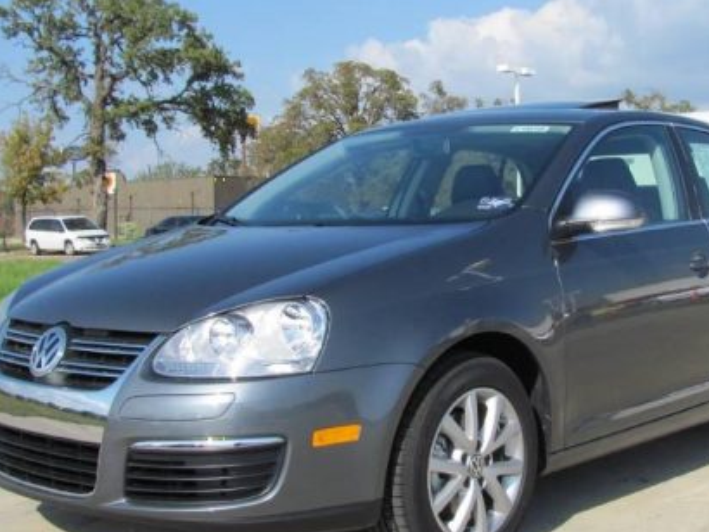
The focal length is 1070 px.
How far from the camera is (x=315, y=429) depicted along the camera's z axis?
3.31 m

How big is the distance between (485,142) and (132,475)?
2.14 metres

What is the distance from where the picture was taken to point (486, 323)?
3701mm

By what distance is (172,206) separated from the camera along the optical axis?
2464 inches

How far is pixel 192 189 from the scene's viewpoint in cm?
5819

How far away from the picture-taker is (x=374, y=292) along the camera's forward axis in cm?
349

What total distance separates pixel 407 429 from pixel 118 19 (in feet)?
163

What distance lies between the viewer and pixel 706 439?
225 inches

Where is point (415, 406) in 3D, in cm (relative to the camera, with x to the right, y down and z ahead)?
(20, 47, 353)

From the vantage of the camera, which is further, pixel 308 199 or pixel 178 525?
pixel 308 199

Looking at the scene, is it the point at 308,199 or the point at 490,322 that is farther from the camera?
the point at 308,199

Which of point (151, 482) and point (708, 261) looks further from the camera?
point (708, 261)

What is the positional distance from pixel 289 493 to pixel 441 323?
2.45 feet

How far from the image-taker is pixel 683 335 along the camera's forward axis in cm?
459

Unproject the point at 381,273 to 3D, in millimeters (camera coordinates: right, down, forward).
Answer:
(90, 26, 3544)

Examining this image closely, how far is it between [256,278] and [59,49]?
164 feet

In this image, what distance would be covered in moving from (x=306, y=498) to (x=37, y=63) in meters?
50.7

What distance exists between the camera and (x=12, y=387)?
3739 mm

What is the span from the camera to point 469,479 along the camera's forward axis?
369cm

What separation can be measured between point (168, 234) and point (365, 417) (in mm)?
1761

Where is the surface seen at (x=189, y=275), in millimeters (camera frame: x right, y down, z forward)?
(-571, 32, 3734)
